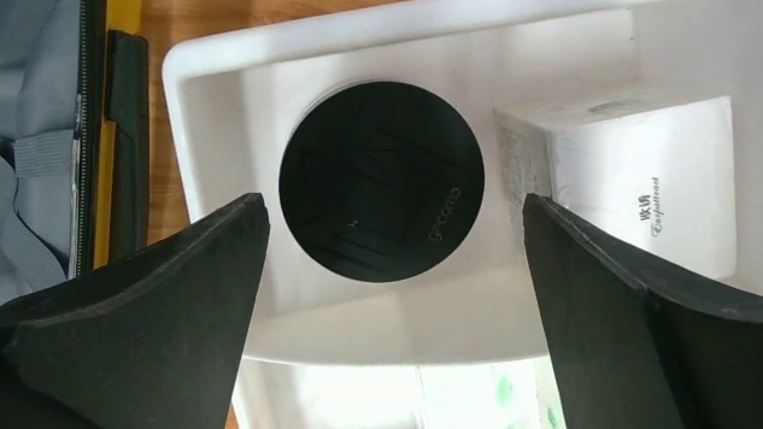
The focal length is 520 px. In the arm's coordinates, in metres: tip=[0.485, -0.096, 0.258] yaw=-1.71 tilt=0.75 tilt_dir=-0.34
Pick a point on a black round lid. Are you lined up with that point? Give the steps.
Black round lid: at (381, 181)
Going straight down, the gripper lands at: (374, 196)
Gap right in the image: about 0.002 m
Gap up in the image: about 0.005 m
Image right, in the arm's axes = (cos(yaw), sin(yaw)) = (cos(-1.71), sin(-1.71)) = (-0.139, -0.990)
Image up, in the arm's axes = (-sin(yaw), cos(yaw)) = (0.990, -0.139)
Move = gap right * image right + gap up * image up = 0.002 * (-0.139, -0.990) + 0.005 * (0.990, -0.139) = (0.005, -0.003) m
Target = tip + move = (0.485, -0.096) + (0.005, -0.003) = (0.490, -0.099) m
Length of the move = sqrt(0.005^2 + (-0.003)^2) = 0.006 m
Lined up (within 0.02 m)? 0.006 < 0.02, so yes
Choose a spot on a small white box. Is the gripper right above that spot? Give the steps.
Small white box: at (628, 181)
Going straight down, the gripper lands at: (374, 196)
Gap right in the image: about 0.071 m
Gap up in the image: about 0.006 m
Image right, in the arm's axes = (cos(yaw), sin(yaw)) = (cos(-1.71), sin(-1.71)) = (-0.139, -0.990)
Image up, in the arm's axes = (-sin(yaw), cos(yaw)) = (0.990, -0.139)
Move = gap right * image right + gap up * image up = 0.071 * (-0.139, -0.990) + 0.006 * (0.990, -0.139) = (-0.004, -0.071) m
Target = tip + move = (0.485, -0.096) + (-0.004, -0.071) = (0.481, -0.167) m
Length of the move = sqrt((-0.004)^2 + (-0.071)^2) = 0.071 m
Lined up (within 0.02 m)? 0.071 >= 0.02, so no
